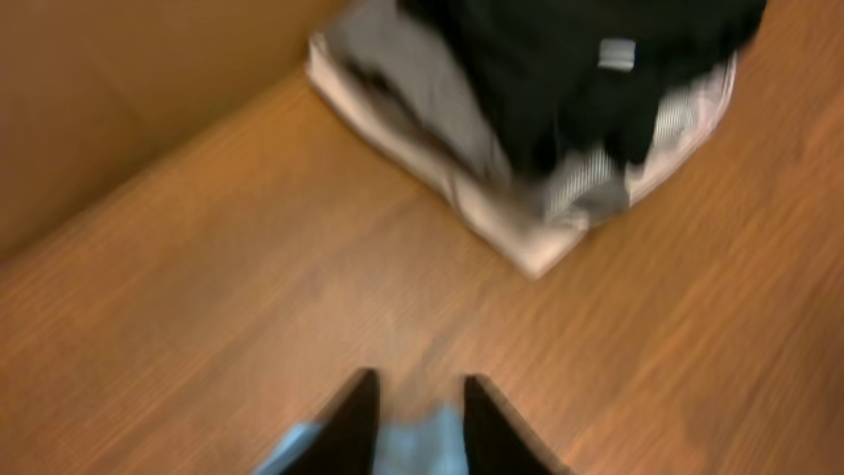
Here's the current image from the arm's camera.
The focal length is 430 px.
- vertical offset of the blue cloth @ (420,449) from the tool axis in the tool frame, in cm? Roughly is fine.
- The gripper should go 18 centimetres down.
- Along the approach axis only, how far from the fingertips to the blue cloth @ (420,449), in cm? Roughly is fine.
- Still 12 centimetres.
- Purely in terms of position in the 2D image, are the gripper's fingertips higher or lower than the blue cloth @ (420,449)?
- The gripper's fingertips are higher in the 2D image.
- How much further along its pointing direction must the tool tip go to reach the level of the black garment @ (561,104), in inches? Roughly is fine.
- Around 7 inches to go.
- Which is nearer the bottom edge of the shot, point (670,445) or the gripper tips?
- Point (670,445) is nearer the bottom of the shot than the gripper tips.
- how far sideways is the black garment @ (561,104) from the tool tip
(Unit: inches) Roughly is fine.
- 3 inches right, approximately.
